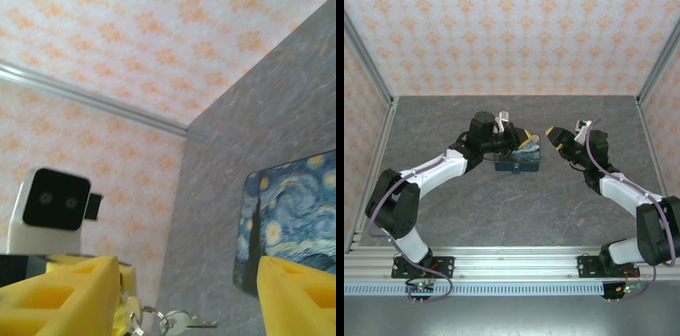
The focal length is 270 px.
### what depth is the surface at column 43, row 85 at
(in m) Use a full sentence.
Relative to the camera, the surface at column 43, row 85 sits at a depth of 0.787m.

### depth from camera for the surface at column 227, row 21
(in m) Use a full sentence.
The z-distance from the camera to the surface at column 227, row 21 is 0.475m.

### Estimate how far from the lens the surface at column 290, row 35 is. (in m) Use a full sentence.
The surface at column 290, row 35 appears at a camera distance of 0.445m.

